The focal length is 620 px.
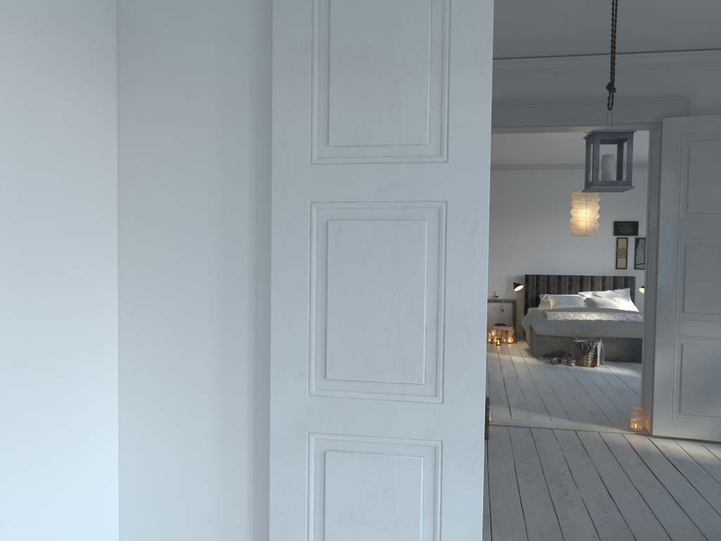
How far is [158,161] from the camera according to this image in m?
2.09

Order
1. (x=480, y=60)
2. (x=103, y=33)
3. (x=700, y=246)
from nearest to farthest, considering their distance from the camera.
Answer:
(x=480, y=60) < (x=103, y=33) < (x=700, y=246)

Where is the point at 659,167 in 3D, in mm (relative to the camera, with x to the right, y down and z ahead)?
(2210, -848, 4616)

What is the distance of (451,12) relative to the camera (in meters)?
1.82

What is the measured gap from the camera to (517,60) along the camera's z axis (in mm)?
4661

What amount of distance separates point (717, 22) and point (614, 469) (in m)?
2.88

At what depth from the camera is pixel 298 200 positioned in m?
1.93

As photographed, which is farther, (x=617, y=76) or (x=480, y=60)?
(x=617, y=76)

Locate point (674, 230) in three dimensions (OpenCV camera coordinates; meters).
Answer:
(2.28, -0.37, 4.53)

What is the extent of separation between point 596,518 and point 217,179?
254 cm

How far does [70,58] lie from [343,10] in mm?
828

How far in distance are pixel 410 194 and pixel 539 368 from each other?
20.1 ft

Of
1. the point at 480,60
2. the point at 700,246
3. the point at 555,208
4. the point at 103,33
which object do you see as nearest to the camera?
the point at 480,60

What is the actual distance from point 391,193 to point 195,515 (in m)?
1.27

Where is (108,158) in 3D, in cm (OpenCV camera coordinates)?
(-83, -41, 207)

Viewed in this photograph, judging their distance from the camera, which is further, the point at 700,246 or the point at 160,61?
the point at 700,246

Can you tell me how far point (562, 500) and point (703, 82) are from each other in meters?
3.19

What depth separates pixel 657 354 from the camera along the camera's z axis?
15.1ft

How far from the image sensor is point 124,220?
2.12 meters

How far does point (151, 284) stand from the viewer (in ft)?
6.93

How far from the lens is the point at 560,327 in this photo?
26.4 feet

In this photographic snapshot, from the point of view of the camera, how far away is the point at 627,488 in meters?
3.61
